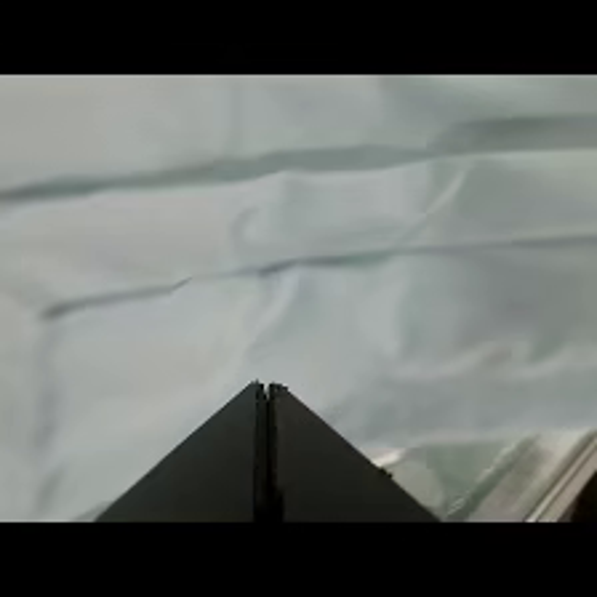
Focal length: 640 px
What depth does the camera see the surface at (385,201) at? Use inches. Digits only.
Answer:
14.2
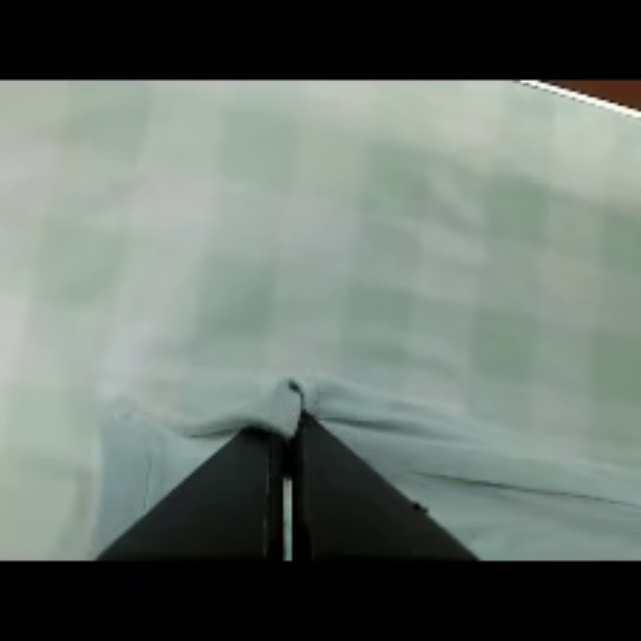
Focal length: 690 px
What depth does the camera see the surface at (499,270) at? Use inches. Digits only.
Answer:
15.3
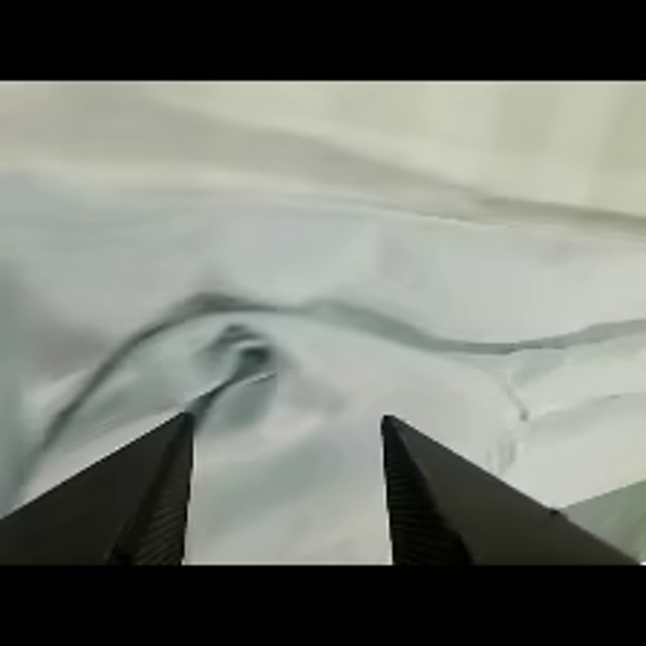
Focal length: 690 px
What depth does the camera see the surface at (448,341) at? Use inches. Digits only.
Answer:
12.0
